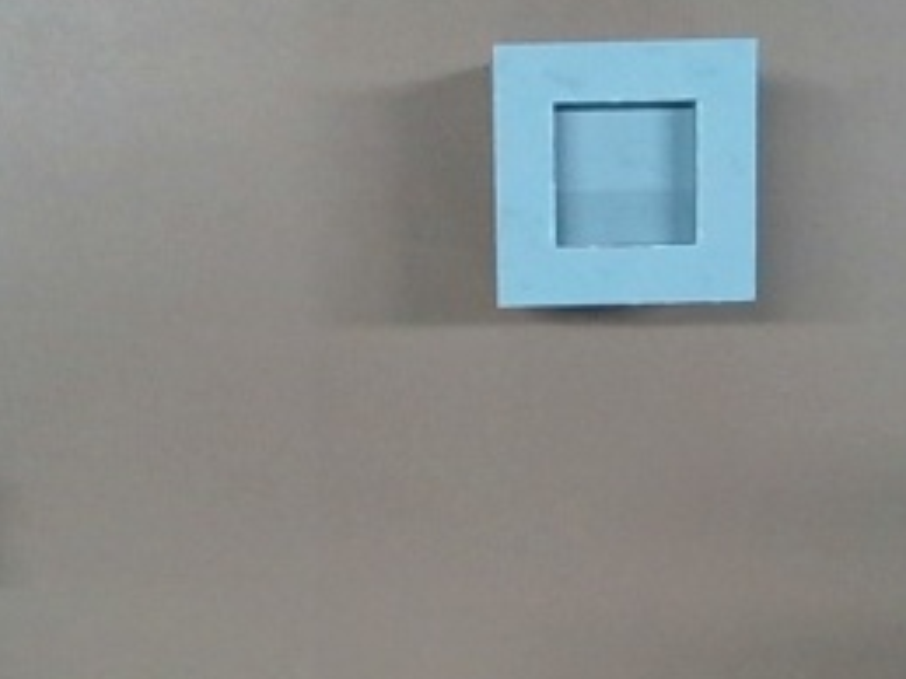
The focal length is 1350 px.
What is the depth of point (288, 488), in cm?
56.6
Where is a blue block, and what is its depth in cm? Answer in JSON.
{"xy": [624, 138], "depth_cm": 47.6}
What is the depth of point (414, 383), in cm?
55.9
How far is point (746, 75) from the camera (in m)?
0.461
